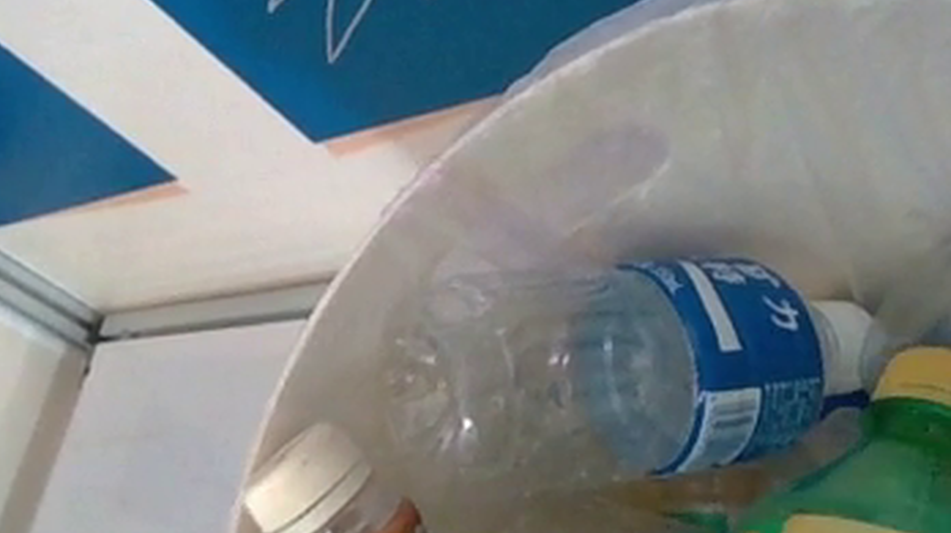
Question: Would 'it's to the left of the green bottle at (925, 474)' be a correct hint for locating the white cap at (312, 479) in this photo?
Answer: yes

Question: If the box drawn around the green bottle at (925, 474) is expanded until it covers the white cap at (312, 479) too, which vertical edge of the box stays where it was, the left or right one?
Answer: right

